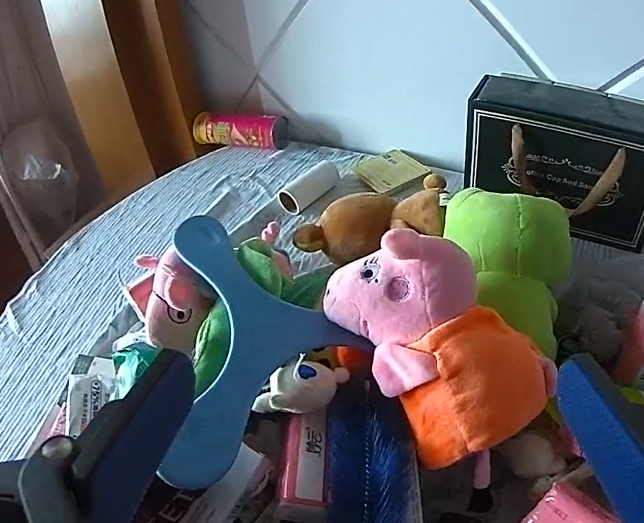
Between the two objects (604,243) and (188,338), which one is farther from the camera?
(604,243)

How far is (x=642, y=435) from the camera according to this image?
0.067m

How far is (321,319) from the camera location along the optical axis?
367 mm

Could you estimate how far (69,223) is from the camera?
143.4 cm

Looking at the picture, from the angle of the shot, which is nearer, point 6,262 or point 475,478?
point 475,478

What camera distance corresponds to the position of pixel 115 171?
3.556ft

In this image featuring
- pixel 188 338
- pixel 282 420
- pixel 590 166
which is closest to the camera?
pixel 282 420

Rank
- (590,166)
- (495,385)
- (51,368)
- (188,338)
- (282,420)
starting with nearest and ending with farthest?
(495,385), (282,420), (188,338), (590,166), (51,368)

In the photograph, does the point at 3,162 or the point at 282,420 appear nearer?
the point at 282,420

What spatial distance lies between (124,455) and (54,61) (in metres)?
1.670

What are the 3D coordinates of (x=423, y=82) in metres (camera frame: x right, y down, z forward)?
(0.161, -0.289, 0.660)

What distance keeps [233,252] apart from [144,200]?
0.482m

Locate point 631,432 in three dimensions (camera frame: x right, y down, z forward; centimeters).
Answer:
(6.1, 3.7, 6.9)

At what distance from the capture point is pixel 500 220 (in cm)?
38.7

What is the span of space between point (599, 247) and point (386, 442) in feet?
1.416

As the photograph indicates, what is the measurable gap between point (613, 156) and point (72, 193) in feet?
5.005

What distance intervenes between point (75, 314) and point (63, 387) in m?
0.134

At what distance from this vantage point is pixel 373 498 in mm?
291

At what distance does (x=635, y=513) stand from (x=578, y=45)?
0.623m

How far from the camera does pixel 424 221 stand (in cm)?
47.3

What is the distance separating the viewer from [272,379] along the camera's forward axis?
33.2 cm

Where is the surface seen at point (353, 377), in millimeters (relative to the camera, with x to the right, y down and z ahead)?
(24, 95, 352)

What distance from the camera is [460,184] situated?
2.246 ft
